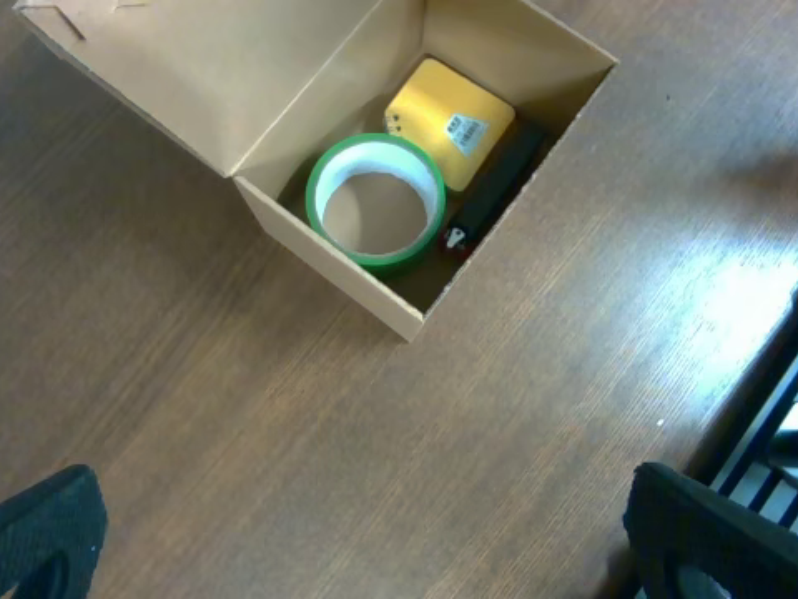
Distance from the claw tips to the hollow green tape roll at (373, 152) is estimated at 30 cm.
